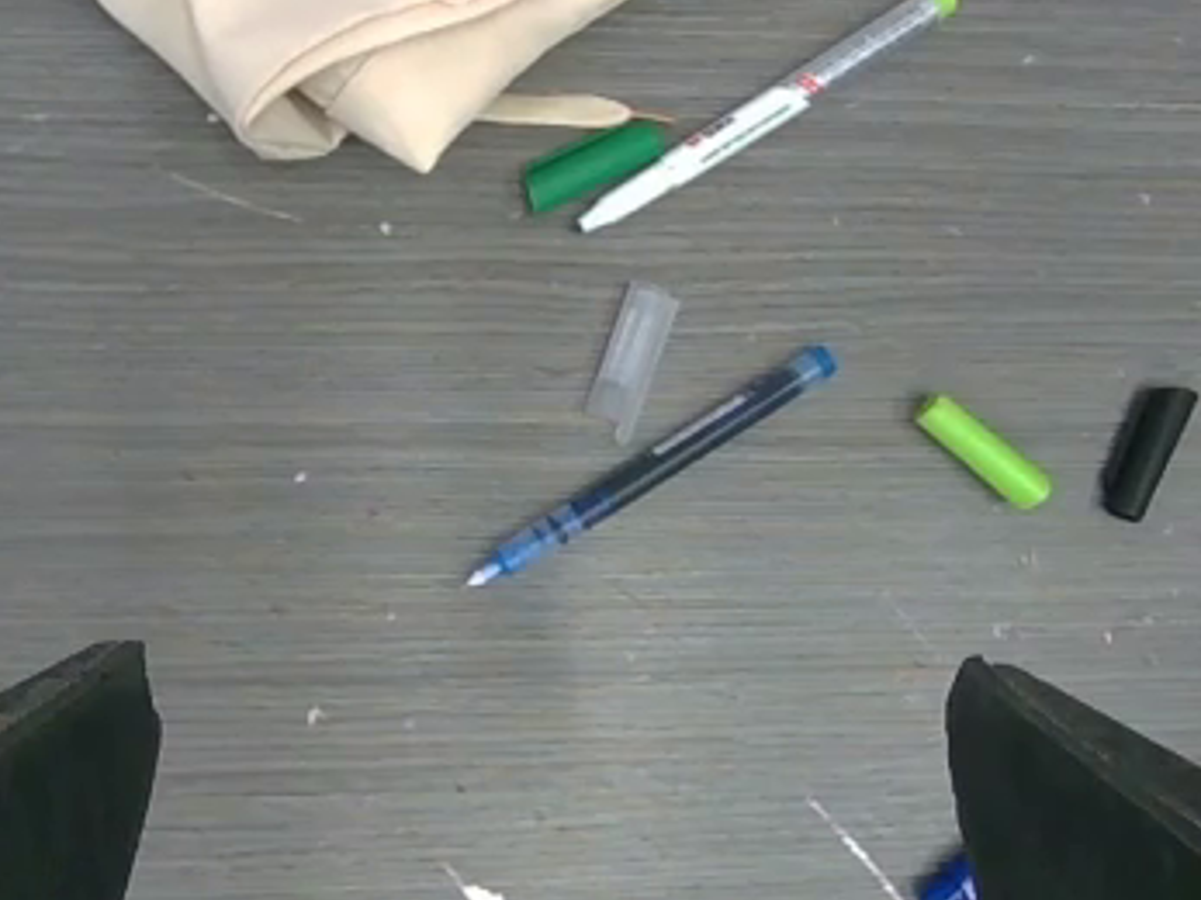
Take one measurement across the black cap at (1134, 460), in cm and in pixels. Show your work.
Actual size ≈ 4.1 cm
Endpoints: (1110, 514), (1170, 386)
Size in pixels = √((1170 - 1110)² + (514 - 386)²) = 141 px
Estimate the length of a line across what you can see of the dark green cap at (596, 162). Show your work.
Actual size ≈ 4.5 cm
Endpoints: (524, 195), (670, 130)
Size in pixels = √((670 - 524)² + (195 - 130)²) = 160 px
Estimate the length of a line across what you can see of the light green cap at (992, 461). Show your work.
Actual size ≈ 4.4 cm
Endpoints: (920, 404), (1042, 501)
Size in pixels = √((1042 - 920)² + (501 - 404)²) = 156 px
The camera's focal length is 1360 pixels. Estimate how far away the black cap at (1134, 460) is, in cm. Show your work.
Depth = focal length × actual size / size in pixels = 1360 × 4.1 / 141 = 39.5 cm
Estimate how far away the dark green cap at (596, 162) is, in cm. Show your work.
Depth = focal length × actual size / size in pixels = 1360 × 4.5 / 160 = 38.2 cm
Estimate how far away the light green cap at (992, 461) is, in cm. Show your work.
Depth = focal length × actual size / size in pixels = 1360 × 4.4 / 156 = 38.4 cm
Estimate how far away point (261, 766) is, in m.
0.370
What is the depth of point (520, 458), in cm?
38.0
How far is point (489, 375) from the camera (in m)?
0.379
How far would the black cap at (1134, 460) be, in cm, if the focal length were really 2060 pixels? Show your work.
Depth = focal length × actual size / size in pixels = 2060 × 4.1 / 141 = 59.9 cm
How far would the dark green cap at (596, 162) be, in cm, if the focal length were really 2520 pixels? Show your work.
Depth = focal length × actual size / size in pixels = 2520 × 4.5 / 160 = 70.9 cm
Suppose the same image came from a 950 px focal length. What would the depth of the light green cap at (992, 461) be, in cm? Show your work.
Depth = focal length × actual size / size in pixels = 950 × 4.4 / 156 = 26.8 cm
